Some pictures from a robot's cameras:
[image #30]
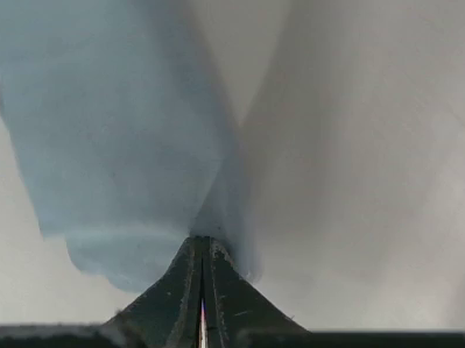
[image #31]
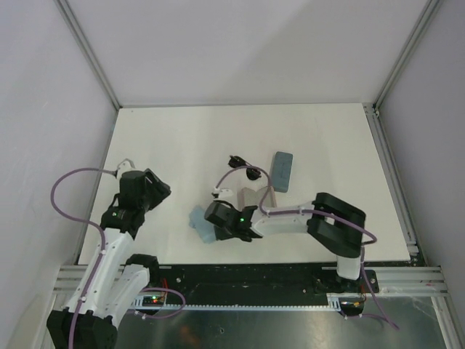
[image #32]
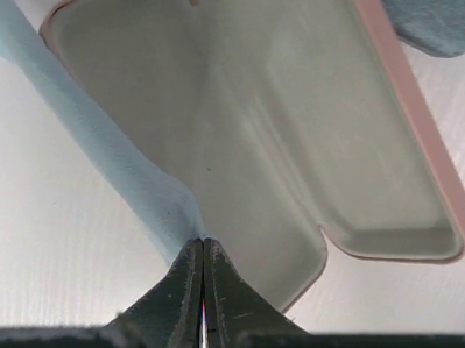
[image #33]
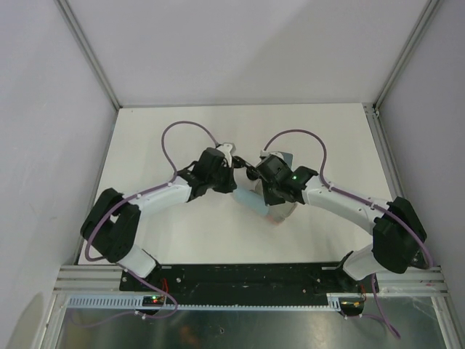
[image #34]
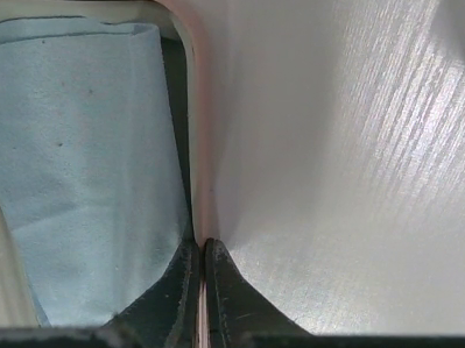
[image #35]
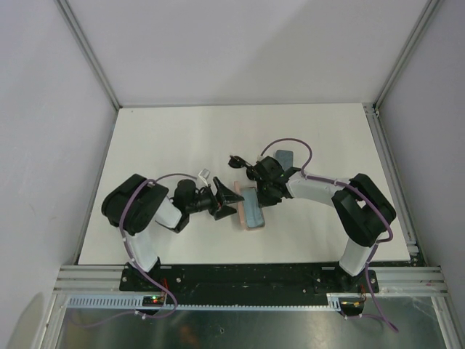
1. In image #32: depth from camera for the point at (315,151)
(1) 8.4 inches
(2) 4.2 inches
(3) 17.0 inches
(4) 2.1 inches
(1)
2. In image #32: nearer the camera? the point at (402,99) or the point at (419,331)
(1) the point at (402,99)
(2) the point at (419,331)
(1)
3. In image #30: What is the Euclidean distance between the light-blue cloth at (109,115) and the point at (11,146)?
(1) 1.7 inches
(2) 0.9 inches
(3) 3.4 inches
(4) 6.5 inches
(1)
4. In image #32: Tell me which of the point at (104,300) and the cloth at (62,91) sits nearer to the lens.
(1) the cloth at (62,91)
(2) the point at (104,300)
(1)
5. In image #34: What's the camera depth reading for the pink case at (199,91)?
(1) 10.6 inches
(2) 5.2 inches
(2)
